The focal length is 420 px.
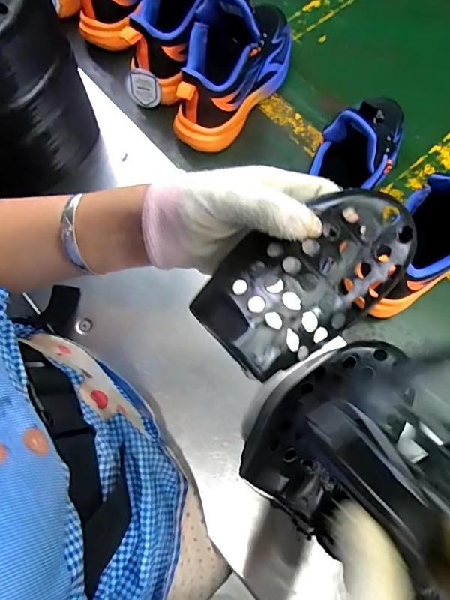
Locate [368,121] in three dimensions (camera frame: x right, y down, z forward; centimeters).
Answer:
(14.1, -17.6, 41.2)

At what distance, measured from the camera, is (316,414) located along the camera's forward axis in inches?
7.54

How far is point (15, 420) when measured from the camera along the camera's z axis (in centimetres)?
23.8

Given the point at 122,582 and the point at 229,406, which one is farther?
the point at 229,406

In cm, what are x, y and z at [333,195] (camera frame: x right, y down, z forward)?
(6.6, -6.4, 25.7)

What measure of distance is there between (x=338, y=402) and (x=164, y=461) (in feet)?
0.805

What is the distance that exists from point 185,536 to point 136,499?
0.076 meters

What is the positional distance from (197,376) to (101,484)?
0.162 m

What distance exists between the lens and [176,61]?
540 mm

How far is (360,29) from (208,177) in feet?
1.789

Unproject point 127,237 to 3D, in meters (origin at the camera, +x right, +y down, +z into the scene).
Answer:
(-0.065, -0.042, 0.285)

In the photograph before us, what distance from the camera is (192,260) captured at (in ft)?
0.926

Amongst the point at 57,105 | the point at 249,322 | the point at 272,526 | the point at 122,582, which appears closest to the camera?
the point at 249,322

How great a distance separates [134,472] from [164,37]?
494 millimetres

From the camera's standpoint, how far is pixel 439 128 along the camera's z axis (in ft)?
1.928

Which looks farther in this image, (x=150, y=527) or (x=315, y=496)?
(x=150, y=527)

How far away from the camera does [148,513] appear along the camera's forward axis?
369 millimetres

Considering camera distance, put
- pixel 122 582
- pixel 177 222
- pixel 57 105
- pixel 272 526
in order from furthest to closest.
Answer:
pixel 57 105 > pixel 272 526 > pixel 122 582 > pixel 177 222

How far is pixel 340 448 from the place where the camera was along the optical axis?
182 mm

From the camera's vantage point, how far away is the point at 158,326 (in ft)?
1.590

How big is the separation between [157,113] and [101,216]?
1.217ft

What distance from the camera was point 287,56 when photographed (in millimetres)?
604

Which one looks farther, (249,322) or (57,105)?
(57,105)
